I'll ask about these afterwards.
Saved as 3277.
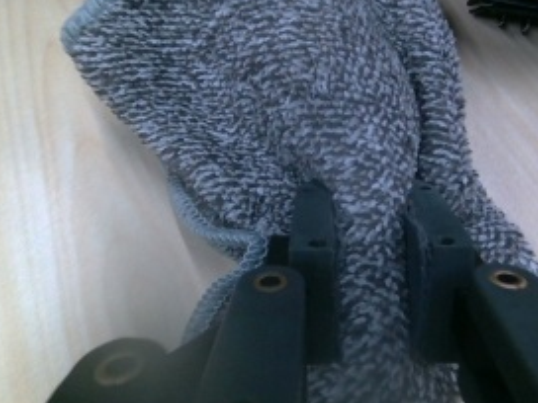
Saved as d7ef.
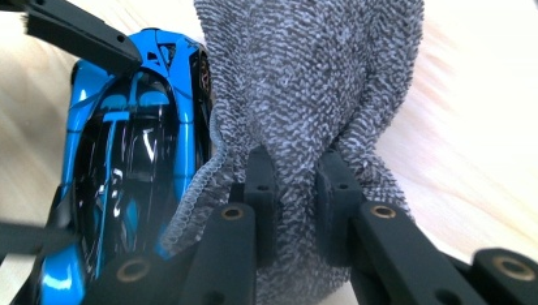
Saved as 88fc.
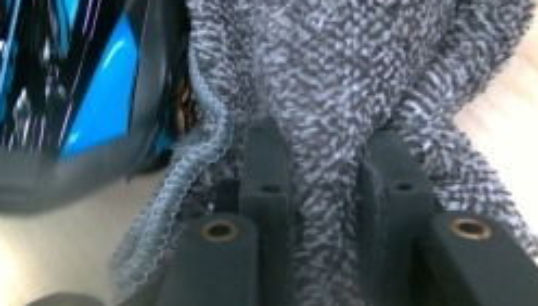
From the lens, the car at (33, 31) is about 10.3 centimeters away.
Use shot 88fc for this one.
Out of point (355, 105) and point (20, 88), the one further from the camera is point (20, 88).
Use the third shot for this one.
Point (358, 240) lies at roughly 8.0 centimeters from the camera.
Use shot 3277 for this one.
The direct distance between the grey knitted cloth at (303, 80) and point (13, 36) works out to 13.0 centimeters.
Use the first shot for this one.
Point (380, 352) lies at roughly 7.9 centimeters from the camera.
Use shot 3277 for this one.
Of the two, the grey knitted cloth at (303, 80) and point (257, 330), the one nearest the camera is point (257, 330).
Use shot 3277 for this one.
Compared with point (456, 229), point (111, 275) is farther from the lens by 5.9 centimeters.
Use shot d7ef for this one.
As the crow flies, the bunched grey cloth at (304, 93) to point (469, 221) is 11.2 centimeters.
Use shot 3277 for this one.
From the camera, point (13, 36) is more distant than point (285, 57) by 7.2 centimeters.
